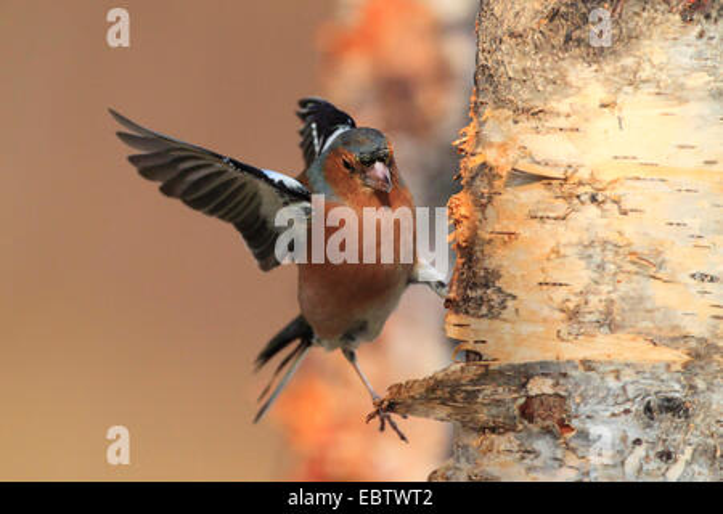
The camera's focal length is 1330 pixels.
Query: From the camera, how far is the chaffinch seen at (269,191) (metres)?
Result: approx. 0.553 metres
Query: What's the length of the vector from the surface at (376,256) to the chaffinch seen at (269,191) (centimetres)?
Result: approx. 5.3 centimetres
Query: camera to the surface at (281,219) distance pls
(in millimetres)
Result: approx. 571 millimetres
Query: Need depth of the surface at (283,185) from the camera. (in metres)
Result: approx. 0.544 metres
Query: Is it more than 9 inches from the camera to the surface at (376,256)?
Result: yep
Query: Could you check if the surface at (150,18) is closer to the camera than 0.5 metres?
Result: nope
